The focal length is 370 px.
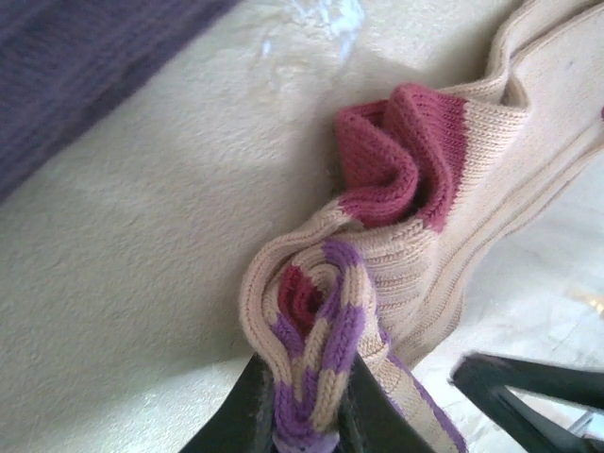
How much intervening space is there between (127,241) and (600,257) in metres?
0.347

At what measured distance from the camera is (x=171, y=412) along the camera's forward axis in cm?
9.2

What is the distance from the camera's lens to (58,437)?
7.7cm

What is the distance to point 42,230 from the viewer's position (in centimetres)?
6.3

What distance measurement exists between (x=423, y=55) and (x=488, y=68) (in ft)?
0.093

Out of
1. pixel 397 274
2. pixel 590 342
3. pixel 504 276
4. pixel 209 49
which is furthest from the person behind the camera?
pixel 590 342

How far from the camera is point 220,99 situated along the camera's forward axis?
7.4 cm

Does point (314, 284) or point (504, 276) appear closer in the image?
point (314, 284)

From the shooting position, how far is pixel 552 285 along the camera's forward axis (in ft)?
0.785

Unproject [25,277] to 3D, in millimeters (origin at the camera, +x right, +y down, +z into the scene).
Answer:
(-48, 9, 64)

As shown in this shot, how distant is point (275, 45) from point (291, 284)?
0.051m

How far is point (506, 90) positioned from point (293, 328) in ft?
0.325

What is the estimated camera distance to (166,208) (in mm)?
75

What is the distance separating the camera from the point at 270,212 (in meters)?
0.090

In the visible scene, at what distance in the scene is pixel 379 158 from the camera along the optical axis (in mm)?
86

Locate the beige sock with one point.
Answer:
(453, 217)

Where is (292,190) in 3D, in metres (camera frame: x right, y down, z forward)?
(-0.002, -0.008, 0.092)

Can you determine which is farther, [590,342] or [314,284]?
[590,342]
